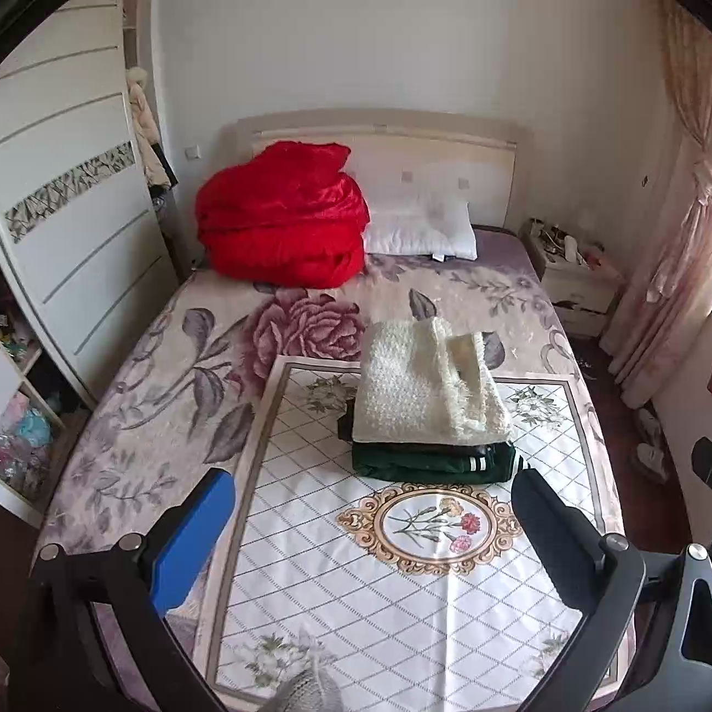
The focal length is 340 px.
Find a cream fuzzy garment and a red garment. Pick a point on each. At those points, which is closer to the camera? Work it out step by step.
Cream fuzzy garment: at (428, 386), depth ≈ 70.0 cm
Red garment: at (281, 218), depth ≈ 108.4 cm
Depths: 70.0 < 108.4
Closer: cream fuzzy garment
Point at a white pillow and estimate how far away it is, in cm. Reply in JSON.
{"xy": [406, 223], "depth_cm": 129.5}
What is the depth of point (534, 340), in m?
1.08
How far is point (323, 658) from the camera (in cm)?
41.1
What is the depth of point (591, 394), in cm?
162.8
